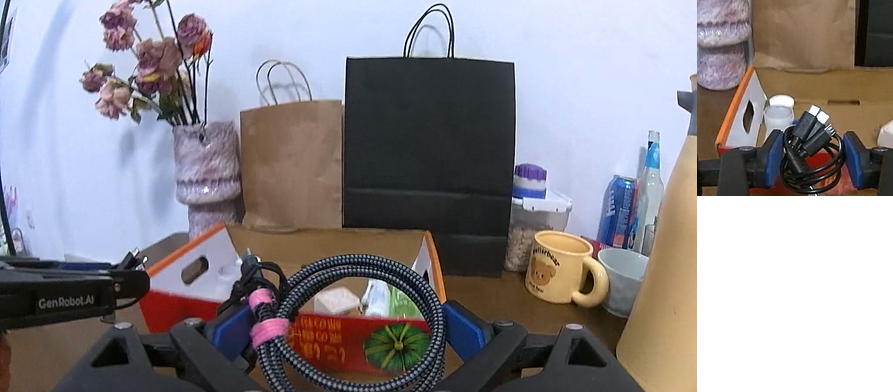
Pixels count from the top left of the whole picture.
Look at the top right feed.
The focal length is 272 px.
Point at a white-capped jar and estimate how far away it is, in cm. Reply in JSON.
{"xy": [780, 113], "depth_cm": 41.6}
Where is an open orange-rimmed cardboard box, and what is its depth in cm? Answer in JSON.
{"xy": [739, 104], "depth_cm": 34.9}
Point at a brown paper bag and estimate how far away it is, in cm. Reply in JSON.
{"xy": [803, 9], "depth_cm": 51.6}
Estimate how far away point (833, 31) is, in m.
0.522
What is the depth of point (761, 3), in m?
0.532
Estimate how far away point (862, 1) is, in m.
0.516
